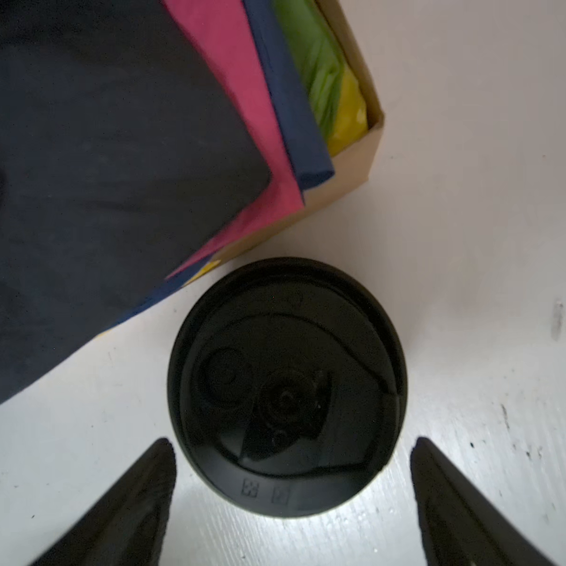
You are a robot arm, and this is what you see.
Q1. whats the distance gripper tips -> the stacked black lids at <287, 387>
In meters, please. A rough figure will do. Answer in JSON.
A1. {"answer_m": 0.02}

